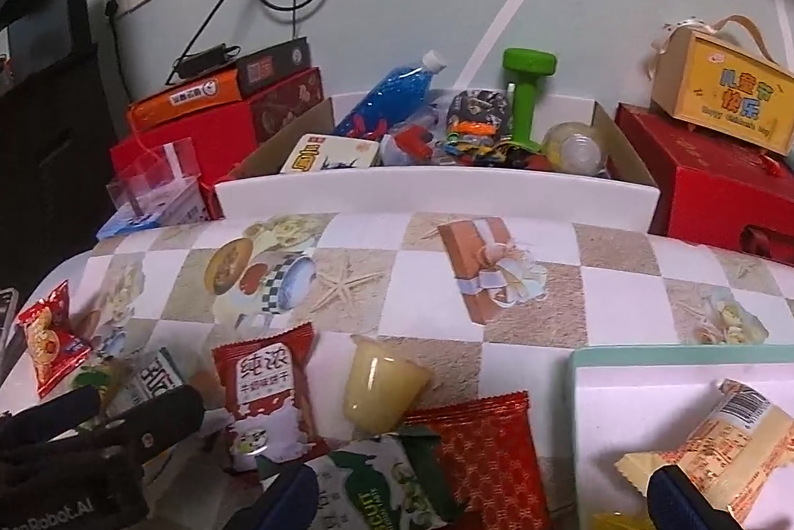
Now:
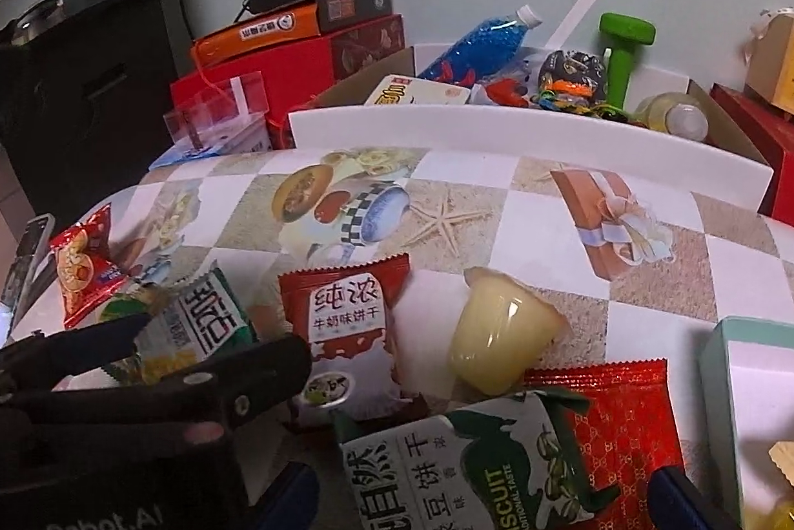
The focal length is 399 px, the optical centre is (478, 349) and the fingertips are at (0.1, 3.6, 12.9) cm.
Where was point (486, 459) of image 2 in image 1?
[359, 485]
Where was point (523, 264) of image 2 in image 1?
[409, 318]
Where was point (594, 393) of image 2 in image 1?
[460, 426]
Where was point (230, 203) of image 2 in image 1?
[170, 278]
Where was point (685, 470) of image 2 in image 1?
[550, 483]
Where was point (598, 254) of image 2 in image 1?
[474, 301]
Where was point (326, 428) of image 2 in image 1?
[254, 470]
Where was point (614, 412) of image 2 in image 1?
[477, 440]
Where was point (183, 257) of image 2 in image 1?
[135, 329]
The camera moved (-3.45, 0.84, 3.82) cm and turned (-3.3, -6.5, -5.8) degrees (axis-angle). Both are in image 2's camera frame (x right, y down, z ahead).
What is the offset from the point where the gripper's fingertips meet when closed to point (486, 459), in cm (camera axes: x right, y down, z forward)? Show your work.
Same point in image 1: (359, 485)
Lens distortion: too large to triangulate
Estimated depth ≈ 10.4 cm
Right of the camera = (x − centre x) × depth ÷ focal length = (486 − 478) × 10.4 ÷ 399 = 0.2 cm
Down from the camera = (y − centre y) × depth ÷ focal length = (459 − 349) × 10.4 ÷ 399 = 2.9 cm
From the fingertips = (right, down, depth) − fingertips = (0.2, 2.9, 10.4) − (0.1, 3.6, 12.9) = (0.1, -0.7, -2.5) cm
Between the fingers? maybe
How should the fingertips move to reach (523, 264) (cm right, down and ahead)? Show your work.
Same point in image 1: (409, 318)
Lens distortion: small
With the camera's turn undone = (409, 318) rotated by (3.3, 6.5, 5.8) degrees = (459, 291)
Shift in x = 459 − 523 = -64 px
Pixels from centre = 459 − 478 = -19 px
Depth = (focal length × move right − pixels from centre × move ahead) ÷ shift = (399 × (-3.45) − (-19) × 3.82) ÷ (-64) = (-1376.55 − (-72.58)) ÷ (-64) = -1303.97 ÷ (-64) = 20.4 cm
Right of the camera ≈ 2.4 cm
Down from the camera ≈ -4.5 cm
From the fingertips = (right, down, depth) − fingertips = (2.4, -4.5, 20.4) − (0.1, 3.6, 12.9) = (2.3, -8.1, 7.5) cm
Between the fingers? no
